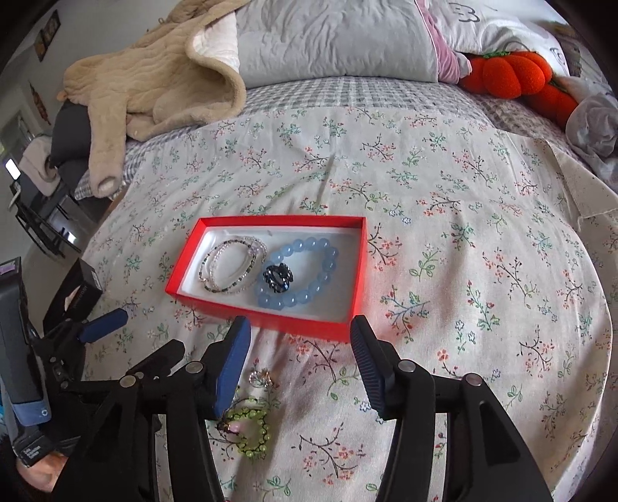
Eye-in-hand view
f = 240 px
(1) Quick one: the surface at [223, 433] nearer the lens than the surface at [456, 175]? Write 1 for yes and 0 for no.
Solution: 1
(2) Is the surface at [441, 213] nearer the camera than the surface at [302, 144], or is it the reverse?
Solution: The surface at [441, 213] is nearer the lens.
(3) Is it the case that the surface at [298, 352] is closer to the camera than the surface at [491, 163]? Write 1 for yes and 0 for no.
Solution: 1
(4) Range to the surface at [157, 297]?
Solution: 263 millimetres or so.
